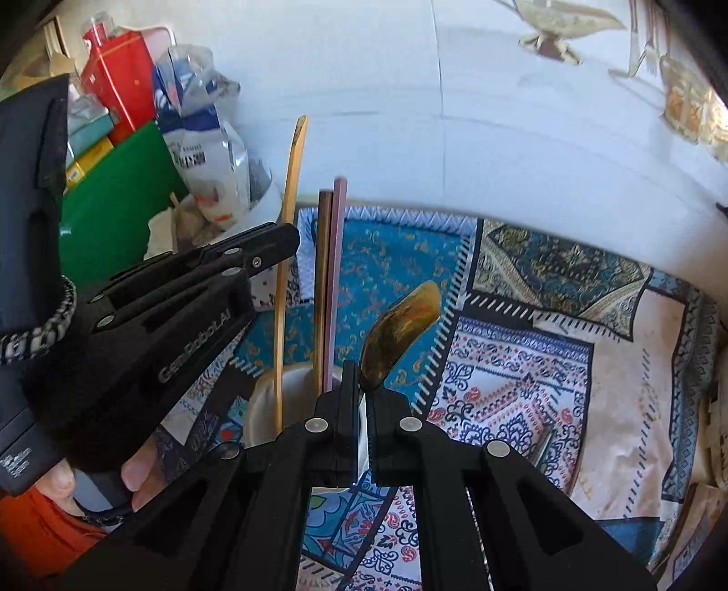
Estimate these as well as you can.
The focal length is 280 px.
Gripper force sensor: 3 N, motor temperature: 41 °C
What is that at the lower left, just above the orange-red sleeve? A person's hand
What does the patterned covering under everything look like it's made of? It looks like it is made of fabric.
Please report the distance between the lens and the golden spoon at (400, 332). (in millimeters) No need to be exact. 100 millimetres from the camera.
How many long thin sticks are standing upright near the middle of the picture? Three
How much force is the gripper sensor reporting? The gripper force sensor is reporting 3 N.
